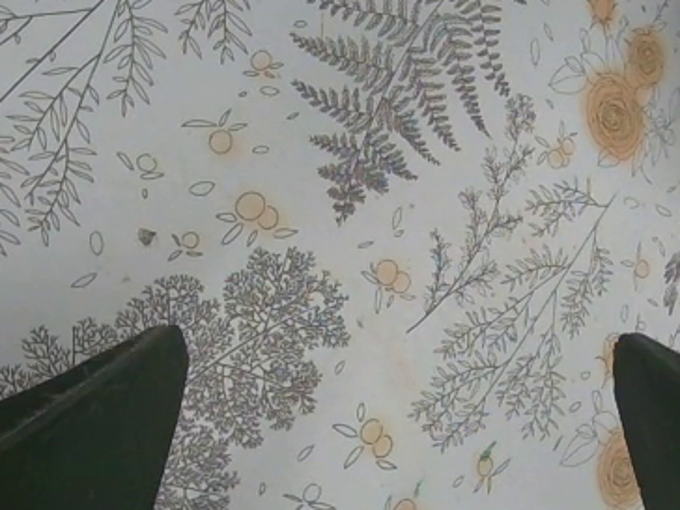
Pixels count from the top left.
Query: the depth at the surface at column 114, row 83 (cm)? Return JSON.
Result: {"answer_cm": 24.0}
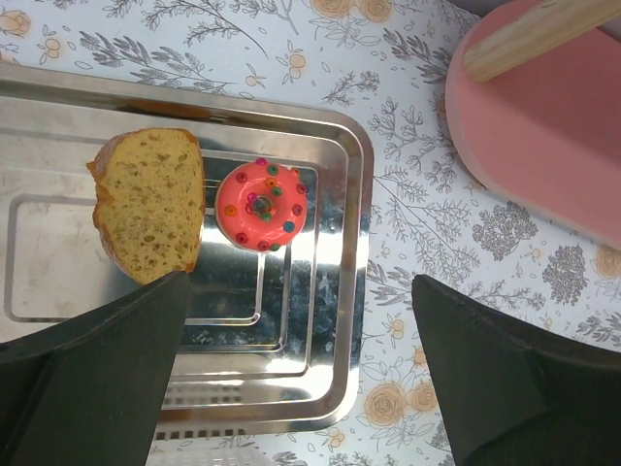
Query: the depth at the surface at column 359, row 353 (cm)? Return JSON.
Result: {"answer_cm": 32.0}
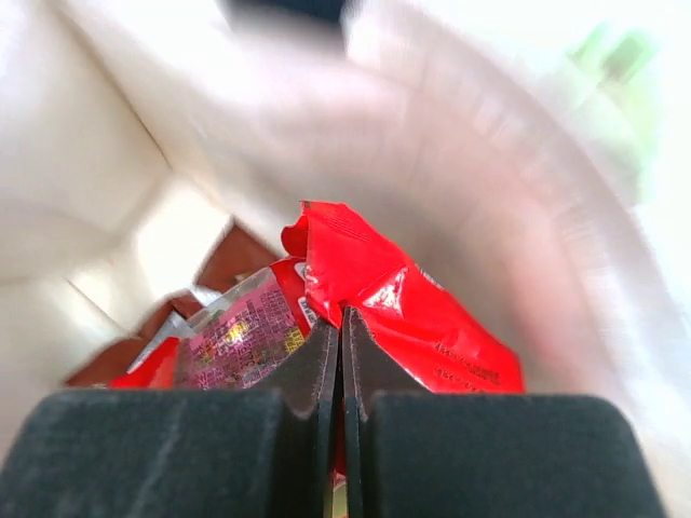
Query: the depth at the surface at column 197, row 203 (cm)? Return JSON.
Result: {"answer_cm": 34.1}
